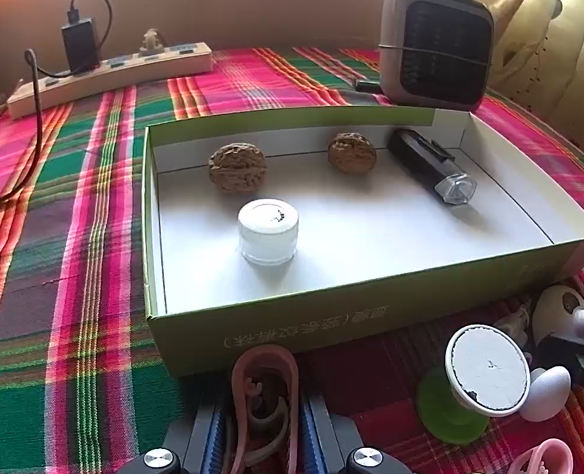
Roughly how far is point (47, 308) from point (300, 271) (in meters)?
0.120

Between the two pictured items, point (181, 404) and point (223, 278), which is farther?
point (223, 278)

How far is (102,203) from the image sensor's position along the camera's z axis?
200mm

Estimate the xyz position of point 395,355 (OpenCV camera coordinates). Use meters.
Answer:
(0.042, 0.046, 0.137)

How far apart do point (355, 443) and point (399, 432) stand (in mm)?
45

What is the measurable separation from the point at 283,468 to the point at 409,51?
1.121ft

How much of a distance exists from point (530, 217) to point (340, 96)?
0.697ft

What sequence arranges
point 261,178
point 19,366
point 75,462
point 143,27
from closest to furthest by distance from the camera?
point 75,462
point 19,366
point 261,178
point 143,27

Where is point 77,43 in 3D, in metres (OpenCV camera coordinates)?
(-0.238, -0.238, 0.333)

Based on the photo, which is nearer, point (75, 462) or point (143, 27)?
point (75, 462)

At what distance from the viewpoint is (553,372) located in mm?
108

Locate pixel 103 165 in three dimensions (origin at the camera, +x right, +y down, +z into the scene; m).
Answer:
(-0.130, -0.054, 0.231)

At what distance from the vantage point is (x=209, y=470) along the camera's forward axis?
0.069m

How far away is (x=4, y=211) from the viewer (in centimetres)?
19.4

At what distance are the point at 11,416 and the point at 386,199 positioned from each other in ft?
0.718

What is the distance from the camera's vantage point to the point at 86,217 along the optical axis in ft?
0.627

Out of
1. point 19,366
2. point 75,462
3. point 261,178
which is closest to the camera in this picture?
point 75,462

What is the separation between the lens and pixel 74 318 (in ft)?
0.454

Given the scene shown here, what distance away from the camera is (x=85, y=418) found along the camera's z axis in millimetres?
106

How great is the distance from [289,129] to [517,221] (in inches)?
6.35

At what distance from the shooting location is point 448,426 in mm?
109

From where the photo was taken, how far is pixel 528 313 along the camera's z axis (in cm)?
15.0

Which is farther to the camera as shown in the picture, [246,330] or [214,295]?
[214,295]
